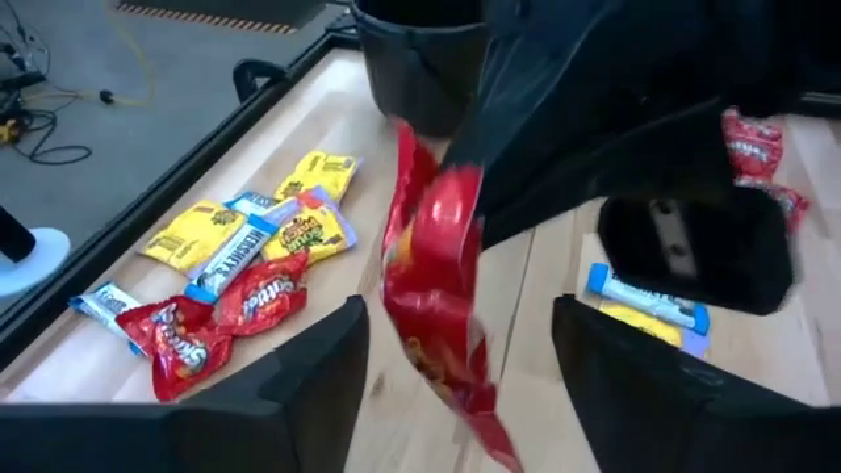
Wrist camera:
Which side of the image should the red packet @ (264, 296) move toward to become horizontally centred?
right
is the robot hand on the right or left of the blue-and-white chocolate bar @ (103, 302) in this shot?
right
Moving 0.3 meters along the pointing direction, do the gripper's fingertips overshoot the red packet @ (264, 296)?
yes
